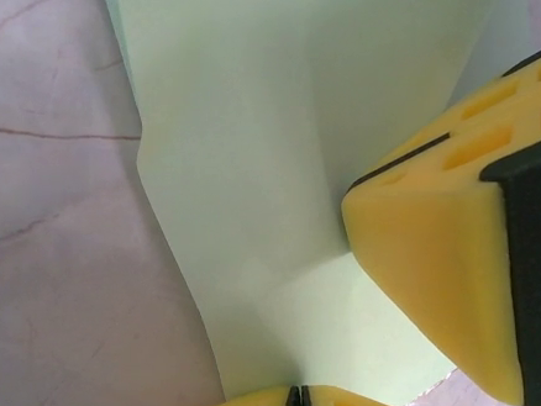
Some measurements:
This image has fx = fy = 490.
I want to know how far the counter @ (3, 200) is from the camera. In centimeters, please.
6 centimeters
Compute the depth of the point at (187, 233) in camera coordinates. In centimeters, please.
8 centimeters
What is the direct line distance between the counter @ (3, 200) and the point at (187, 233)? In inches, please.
1 inch
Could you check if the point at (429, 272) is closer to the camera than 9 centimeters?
yes
